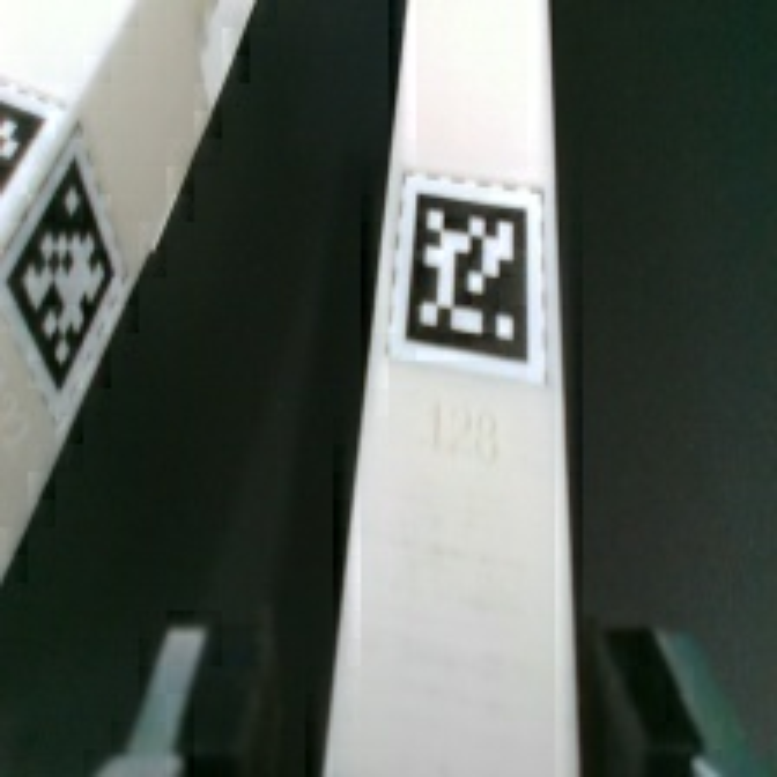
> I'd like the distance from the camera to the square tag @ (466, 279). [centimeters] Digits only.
9
